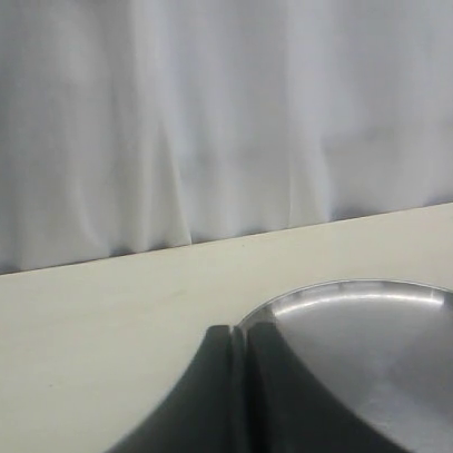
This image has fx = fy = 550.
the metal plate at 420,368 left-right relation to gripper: Right.
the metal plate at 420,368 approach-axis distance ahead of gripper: 10.4 inches.
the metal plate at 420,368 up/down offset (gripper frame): 6.6 inches down.
